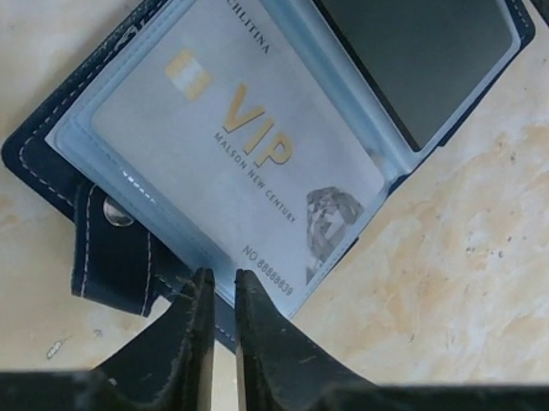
If the card holder @ <129, 270> were picked up and set down at the VIP credit card, it would have traveled across the image to the right.
Looking at the image, the card holder @ <129, 270> is positioned relative to the VIP credit card in this vertical direction: down.
